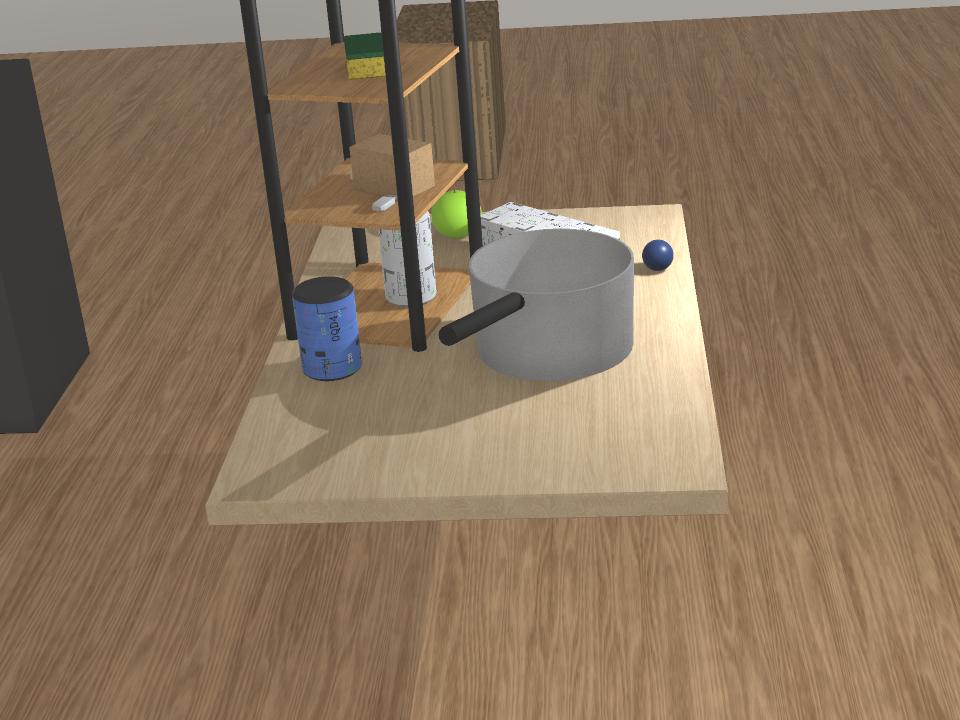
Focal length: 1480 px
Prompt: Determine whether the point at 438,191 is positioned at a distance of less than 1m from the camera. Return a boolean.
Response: False

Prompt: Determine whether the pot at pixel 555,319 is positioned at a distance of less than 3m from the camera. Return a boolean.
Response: True

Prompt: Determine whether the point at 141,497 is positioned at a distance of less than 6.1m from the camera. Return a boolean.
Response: True

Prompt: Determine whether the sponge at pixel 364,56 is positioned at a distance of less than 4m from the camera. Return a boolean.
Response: True

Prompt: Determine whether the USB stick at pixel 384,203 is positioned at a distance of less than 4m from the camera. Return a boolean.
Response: True

